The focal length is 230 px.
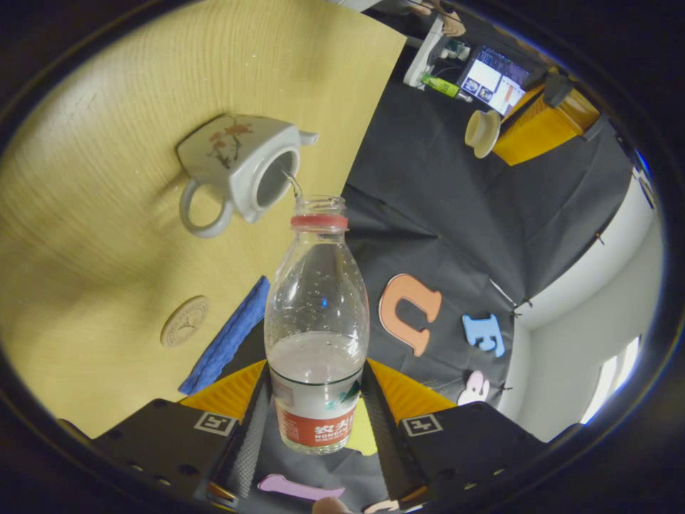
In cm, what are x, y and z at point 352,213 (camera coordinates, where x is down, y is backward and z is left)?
(-20.6, -94.6, -4.3)

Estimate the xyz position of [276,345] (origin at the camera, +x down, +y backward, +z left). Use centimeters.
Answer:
(5.2, -10.7, 3.4)

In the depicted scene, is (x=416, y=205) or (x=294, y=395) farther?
(x=416, y=205)

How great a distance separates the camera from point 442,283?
3.140 ft

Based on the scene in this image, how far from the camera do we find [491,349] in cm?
93.2

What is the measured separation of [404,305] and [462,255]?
542 mm

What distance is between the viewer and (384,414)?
7.8 cm

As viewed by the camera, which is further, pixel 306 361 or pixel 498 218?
pixel 498 218

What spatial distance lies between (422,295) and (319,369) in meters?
0.85

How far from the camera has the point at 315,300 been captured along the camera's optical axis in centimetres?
10.8

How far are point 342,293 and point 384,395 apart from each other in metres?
0.07

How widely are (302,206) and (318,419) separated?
0.14 metres

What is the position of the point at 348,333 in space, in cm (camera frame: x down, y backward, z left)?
(4.4, -10.9, -0.4)

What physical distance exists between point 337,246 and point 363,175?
934 millimetres

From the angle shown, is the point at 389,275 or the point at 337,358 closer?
the point at 337,358

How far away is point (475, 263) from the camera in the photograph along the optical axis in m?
1.11

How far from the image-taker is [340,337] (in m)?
0.11

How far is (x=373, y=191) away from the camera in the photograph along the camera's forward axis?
1010mm

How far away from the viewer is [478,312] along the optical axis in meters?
1.00

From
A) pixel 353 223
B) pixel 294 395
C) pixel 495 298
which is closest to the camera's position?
pixel 294 395

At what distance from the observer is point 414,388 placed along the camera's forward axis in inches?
3.78

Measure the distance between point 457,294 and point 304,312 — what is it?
1.06 meters

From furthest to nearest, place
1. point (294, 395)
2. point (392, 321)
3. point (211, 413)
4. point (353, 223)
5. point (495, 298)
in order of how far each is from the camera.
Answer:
1. point (495, 298)
2. point (353, 223)
3. point (392, 321)
4. point (294, 395)
5. point (211, 413)
